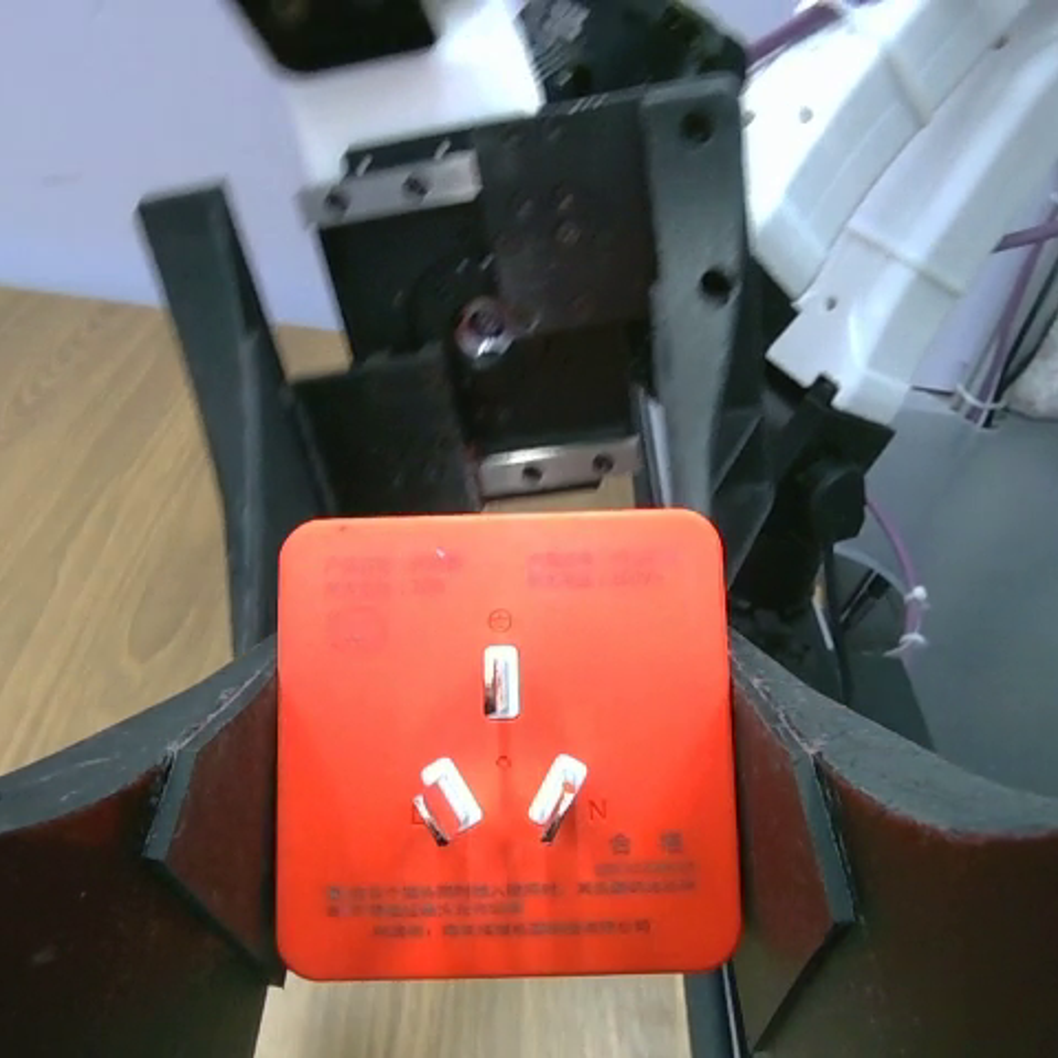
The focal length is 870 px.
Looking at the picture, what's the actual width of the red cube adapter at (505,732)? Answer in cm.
5.9 centimetres.
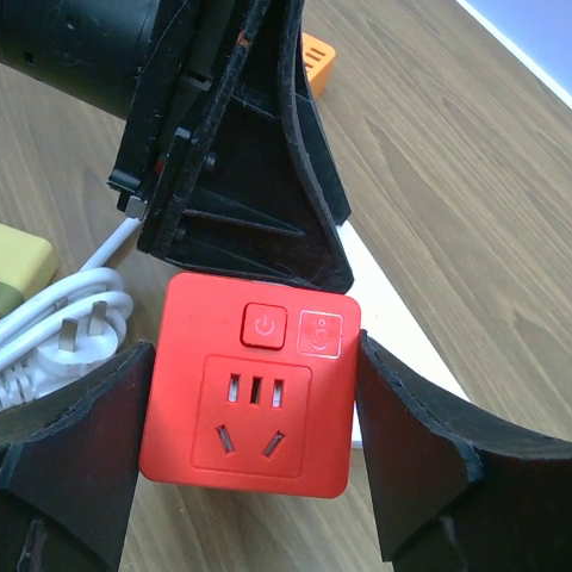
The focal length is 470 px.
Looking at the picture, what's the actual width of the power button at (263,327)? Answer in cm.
1.2 centimetres.
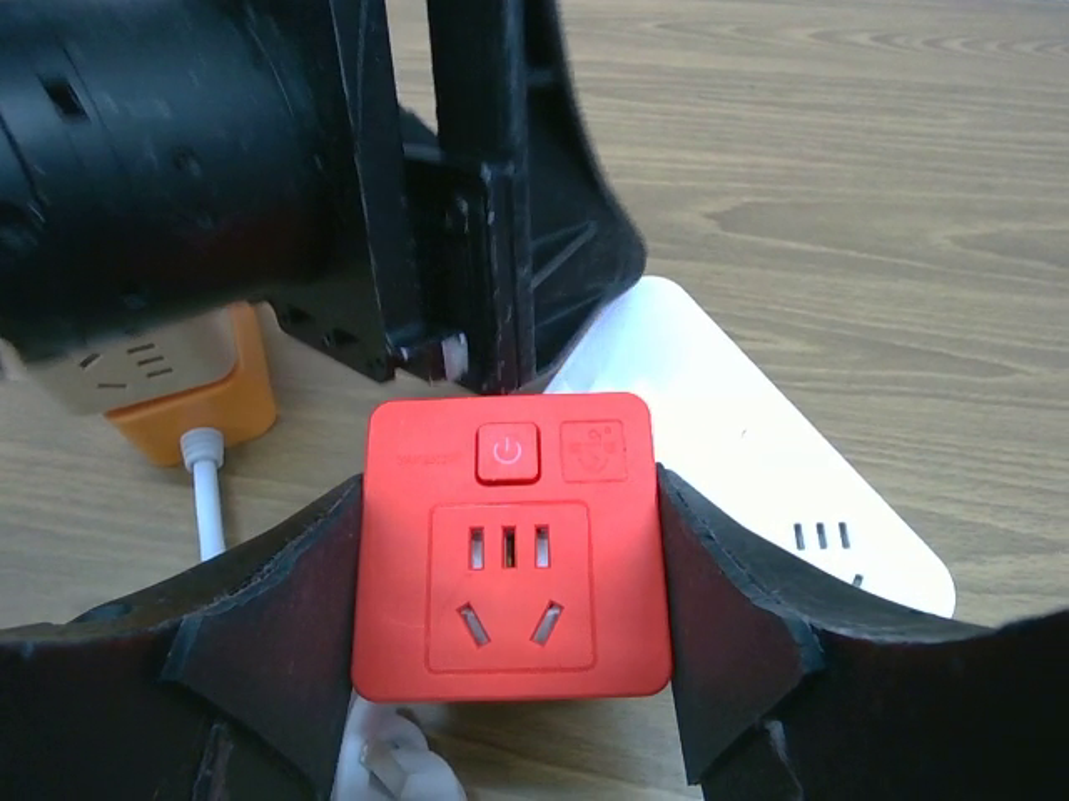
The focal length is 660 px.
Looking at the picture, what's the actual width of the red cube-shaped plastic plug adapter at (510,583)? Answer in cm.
5.7 centimetres.
